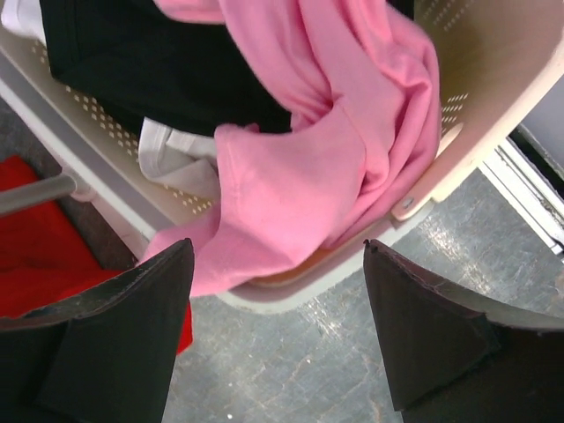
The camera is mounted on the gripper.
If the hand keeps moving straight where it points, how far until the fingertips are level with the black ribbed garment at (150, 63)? That'd be 0.137 metres.
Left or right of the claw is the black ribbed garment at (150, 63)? The black ribbed garment at (150, 63)? left.
